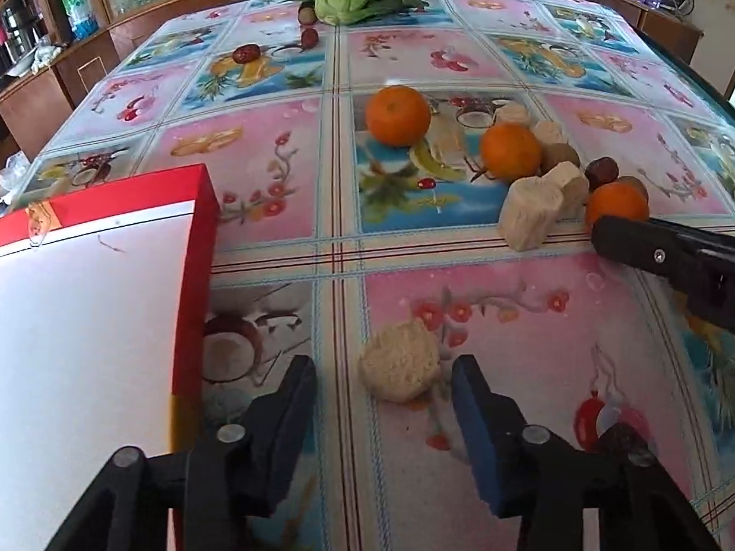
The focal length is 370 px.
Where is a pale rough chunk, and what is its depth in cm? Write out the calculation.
Position in the image: (400, 366)
Edges: (364, 383), (436, 339)
Size in the image = sqrt((436 - 364)^2 + (383 - 339)^2) = 84 px
True size: about 2.8 cm
Distance = focal length * true size / size in the image = 370 * 2.8 / 84 = 12.3 cm
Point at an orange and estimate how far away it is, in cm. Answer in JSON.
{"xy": [396, 111], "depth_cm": 17.9}
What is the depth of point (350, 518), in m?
0.10
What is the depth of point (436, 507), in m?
0.10
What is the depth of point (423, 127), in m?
0.19
